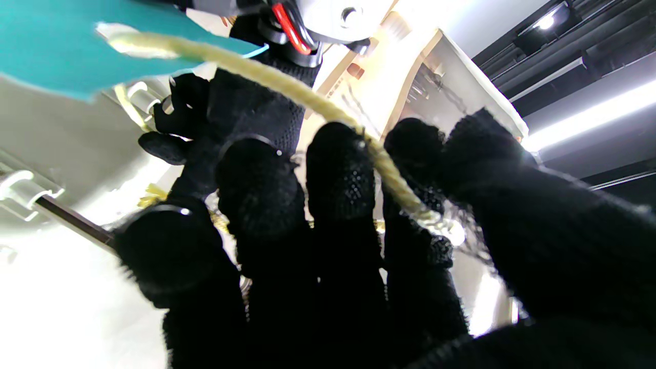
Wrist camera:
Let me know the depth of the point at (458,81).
roughly 0.956 m
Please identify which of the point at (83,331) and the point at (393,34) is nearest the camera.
the point at (83,331)
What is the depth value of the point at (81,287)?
roughly 0.355 m
